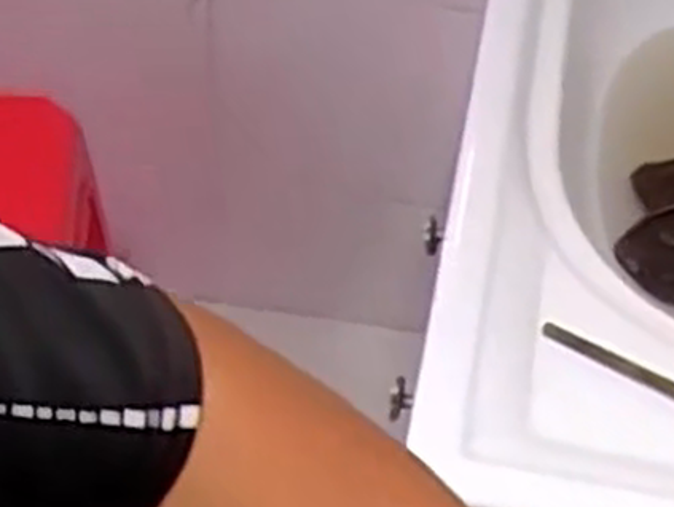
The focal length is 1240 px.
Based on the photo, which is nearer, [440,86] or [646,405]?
[646,405]

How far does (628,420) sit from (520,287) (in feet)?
0.456

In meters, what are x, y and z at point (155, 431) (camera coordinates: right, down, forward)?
(-0.048, 0.047, 0.329)

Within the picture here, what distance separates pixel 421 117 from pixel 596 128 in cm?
51.2

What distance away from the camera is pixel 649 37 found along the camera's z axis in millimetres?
1097

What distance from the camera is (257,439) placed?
34.2 centimetres

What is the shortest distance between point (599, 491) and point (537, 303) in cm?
16.2

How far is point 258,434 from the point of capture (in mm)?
343

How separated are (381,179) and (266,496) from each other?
4.527ft

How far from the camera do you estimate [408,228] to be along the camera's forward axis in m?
1.705

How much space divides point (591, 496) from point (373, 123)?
1092 millimetres

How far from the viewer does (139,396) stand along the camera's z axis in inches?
12.83

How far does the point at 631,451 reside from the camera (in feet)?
2.172

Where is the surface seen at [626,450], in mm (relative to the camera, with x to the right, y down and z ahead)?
(156, 106, 664)

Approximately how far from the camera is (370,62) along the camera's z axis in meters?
1.629

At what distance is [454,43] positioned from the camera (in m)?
1.528

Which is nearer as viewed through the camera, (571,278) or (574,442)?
(574,442)

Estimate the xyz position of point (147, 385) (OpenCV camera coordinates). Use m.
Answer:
(-0.050, 0.035, 0.328)

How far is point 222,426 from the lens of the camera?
1.119 ft

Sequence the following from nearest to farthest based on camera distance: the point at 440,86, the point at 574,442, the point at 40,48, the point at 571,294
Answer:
the point at 574,442 < the point at 571,294 < the point at 440,86 < the point at 40,48

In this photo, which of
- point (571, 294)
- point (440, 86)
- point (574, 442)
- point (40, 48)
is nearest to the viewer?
point (574, 442)

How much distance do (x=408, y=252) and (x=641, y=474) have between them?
1.064m

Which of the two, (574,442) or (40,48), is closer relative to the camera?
(574,442)
